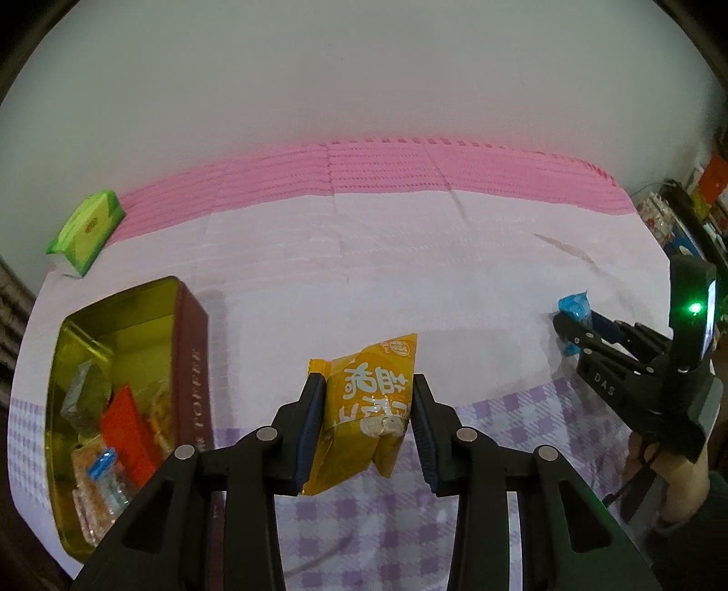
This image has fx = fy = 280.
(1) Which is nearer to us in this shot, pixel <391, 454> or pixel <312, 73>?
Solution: pixel <391, 454>
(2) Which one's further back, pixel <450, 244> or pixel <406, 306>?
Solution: pixel <450, 244>
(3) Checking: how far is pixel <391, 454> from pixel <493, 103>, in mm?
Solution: 486
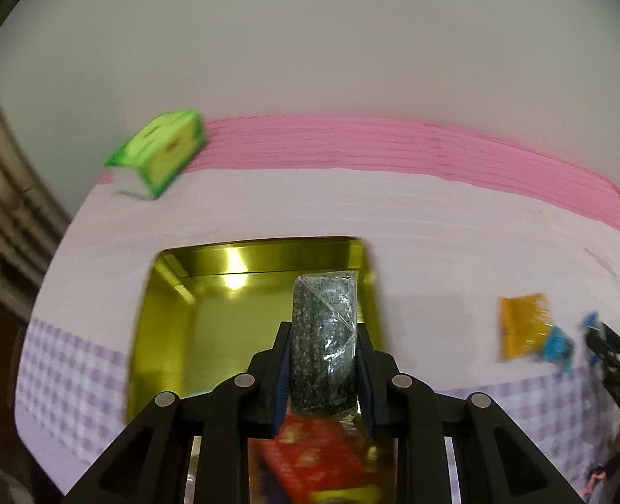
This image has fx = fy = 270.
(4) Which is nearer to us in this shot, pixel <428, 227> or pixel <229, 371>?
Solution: pixel <229, 371>
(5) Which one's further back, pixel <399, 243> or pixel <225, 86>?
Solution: pixel <225, 86>
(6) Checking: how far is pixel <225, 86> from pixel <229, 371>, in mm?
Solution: 433
